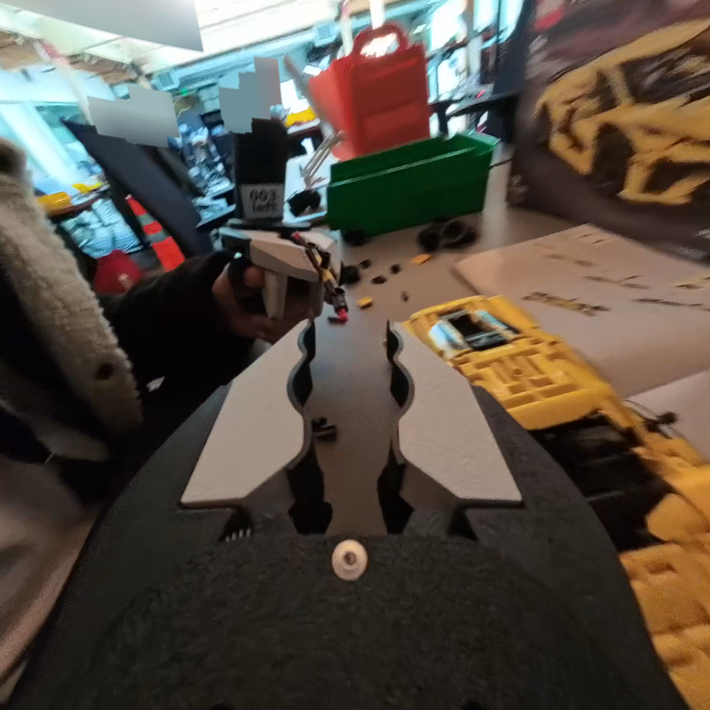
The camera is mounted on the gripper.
Depth difference? the spot at (406, 67) vs. the green bin at (407, 184). Use m. Roughly is fine.
0.35 m

Determine whether the spot at (489, 676) or the red bag at (376, 88) is closer to the camera.
the spot at (489, 676)

The spot at (406, 67) from the red bag at (376, 88), distance (m)? Roughly is fine.
0.10 m

quick q: the grey table at (492, 226) under 0.2 m from the cam?
no

Is it more than 0.19 m from the camera to the spot at (618, 179)?
yes

